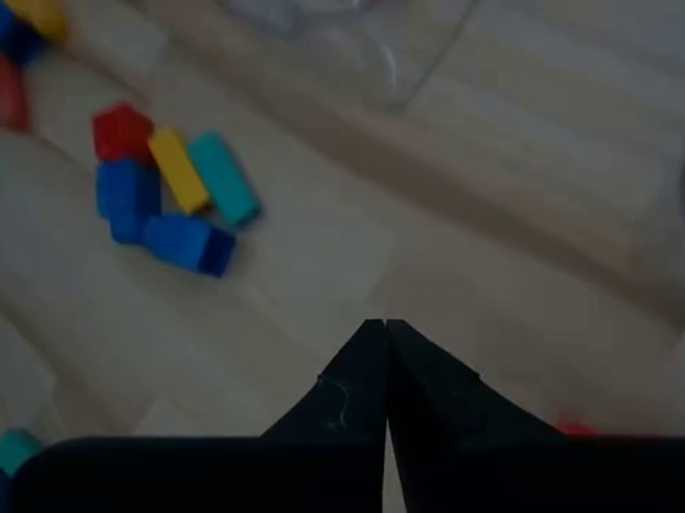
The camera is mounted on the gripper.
The spot at pixel (4,288) farther than the spot at pixel (199,191) by?
A) 33 mm
B) 18 mm
C) 61 mm
D) 10 mm
C) 61 mm
hey which is further back, the spot at pixel (657,174) or the spot at pixel (431,136)
A) the spot at pixel (431,136)
B) the spot at pixel (657,174)
A) the spot at pixel (431,136)
If I'm looking through this camera, how far away is the spot at pixel (261,238)?
A) 160 mm
B) 321 mm
C) 226 mm
B) 321 mm
So how far away from us is the spot at pixel (433,49) in this picture?
A) 309 mm
B) 151 mm
A) 309 mm
